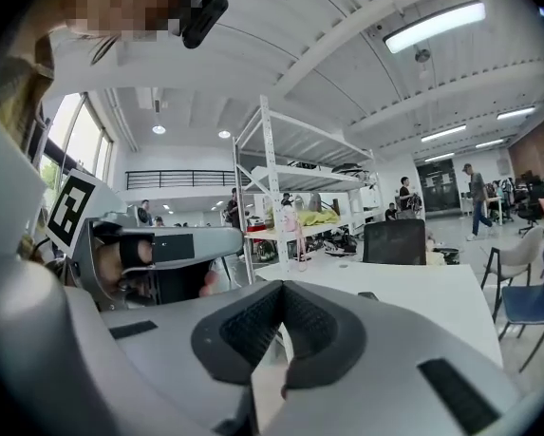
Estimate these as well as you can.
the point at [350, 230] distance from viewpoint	2.3 m.
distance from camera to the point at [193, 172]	6.2 m.
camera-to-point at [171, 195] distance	5.8 m.
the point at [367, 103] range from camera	1.8 m.
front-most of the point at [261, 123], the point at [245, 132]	The point at [261, 123].
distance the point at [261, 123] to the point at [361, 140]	3.6 m.
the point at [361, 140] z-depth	3.1 m.
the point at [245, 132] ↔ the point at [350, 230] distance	2.3 m.
